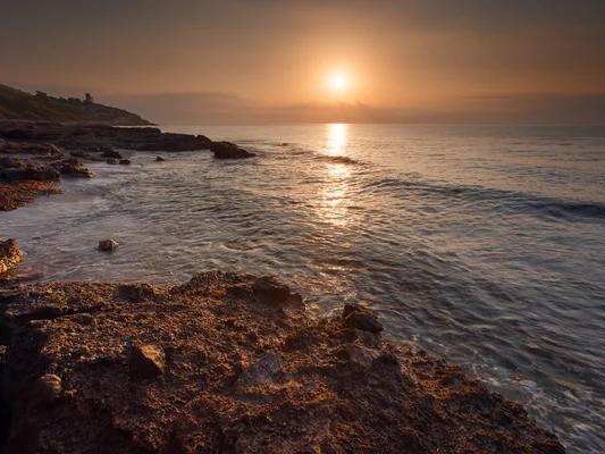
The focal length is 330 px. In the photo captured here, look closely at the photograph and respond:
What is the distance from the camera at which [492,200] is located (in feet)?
73.3

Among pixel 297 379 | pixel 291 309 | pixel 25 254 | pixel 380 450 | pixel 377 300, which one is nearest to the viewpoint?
pixel 380 450

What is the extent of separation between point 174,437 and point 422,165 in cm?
4650

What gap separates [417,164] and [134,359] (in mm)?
47396

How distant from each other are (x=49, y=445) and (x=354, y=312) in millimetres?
4397

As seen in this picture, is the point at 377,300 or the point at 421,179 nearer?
the point at 377,300

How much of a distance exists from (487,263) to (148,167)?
3691cm

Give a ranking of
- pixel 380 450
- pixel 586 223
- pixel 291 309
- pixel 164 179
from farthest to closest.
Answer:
pixel 164 179, pixel 586 223, pixel 291 309, pixel 380 450

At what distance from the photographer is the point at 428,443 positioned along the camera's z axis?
12.1 feet

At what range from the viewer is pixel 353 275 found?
1010 cm

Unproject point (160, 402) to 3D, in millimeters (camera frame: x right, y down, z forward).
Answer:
(-1659, 2056, 3878)

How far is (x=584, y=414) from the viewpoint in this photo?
5.05m

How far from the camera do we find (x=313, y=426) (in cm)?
356

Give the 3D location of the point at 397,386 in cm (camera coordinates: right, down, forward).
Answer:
(129, 215, 434)

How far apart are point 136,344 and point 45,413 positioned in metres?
1.13

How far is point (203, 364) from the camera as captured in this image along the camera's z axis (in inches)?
179

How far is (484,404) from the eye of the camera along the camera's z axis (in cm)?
435

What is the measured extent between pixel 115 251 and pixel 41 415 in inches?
340

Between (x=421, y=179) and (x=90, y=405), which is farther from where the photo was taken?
(x=421, y=179)

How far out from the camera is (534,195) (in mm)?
23340

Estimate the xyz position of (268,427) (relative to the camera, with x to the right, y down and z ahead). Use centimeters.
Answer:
(-36, 214, 348)

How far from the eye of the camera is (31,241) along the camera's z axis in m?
12.0

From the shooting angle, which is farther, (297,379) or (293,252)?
(293,252)
